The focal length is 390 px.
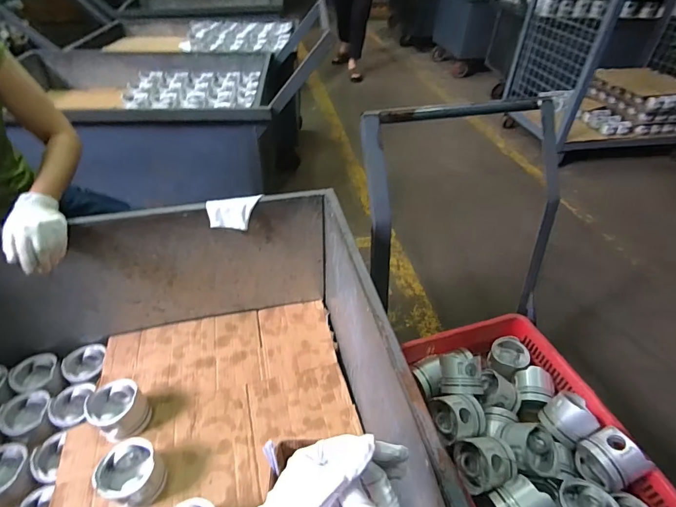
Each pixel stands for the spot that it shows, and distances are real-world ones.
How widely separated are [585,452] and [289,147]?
73.82 inches

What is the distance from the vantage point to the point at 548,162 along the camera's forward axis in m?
0.982

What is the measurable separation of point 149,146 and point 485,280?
1488mm

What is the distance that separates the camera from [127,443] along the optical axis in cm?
77.6

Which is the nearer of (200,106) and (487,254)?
(200,106)

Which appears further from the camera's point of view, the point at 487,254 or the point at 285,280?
the point at 487,254

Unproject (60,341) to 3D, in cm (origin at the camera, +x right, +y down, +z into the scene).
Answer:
(-74.1, 23.5, 104.3)

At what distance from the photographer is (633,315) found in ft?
5.482

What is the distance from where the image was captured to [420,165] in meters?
2.564

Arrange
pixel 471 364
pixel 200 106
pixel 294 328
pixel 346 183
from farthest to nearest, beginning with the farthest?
pixel 346 183 → pixel 200 106 → pixel 294 328 → pixel 471 364

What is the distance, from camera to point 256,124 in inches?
54.91

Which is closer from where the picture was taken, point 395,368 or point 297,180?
point 395,368

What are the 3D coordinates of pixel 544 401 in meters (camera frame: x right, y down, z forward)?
(0.536, 0.385, 1.013)

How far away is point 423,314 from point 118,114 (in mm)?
1307

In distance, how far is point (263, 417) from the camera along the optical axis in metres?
0.900

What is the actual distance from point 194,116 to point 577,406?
4.657 feet

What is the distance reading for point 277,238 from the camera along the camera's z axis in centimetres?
98.5

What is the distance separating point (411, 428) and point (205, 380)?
60.7 cm

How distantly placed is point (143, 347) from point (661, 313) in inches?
78.10

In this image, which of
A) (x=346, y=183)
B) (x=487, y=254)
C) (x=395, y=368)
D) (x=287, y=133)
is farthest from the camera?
(x=346, y=183)

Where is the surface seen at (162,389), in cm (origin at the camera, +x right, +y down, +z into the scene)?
(-42.5, 32.9, 94.5)

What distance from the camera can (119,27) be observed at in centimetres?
231.1

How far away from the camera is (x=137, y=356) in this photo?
3.349 ft
